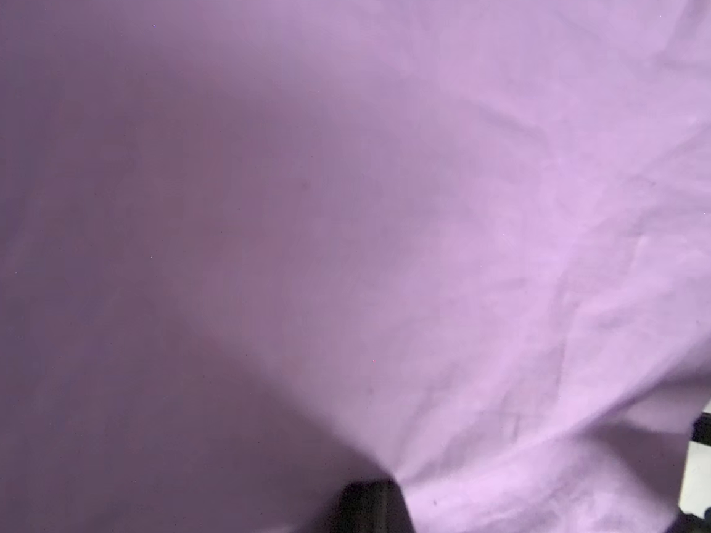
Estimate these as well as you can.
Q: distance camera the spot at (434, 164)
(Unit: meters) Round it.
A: 0.08 m.
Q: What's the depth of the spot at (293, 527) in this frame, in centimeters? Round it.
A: 9 cm.
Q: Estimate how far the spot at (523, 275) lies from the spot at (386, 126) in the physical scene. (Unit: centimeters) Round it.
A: 4 cm.
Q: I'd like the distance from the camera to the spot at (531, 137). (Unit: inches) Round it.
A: 3 in.
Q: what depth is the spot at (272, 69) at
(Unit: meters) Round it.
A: 0.07 m.
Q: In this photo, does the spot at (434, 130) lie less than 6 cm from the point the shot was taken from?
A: Nope.
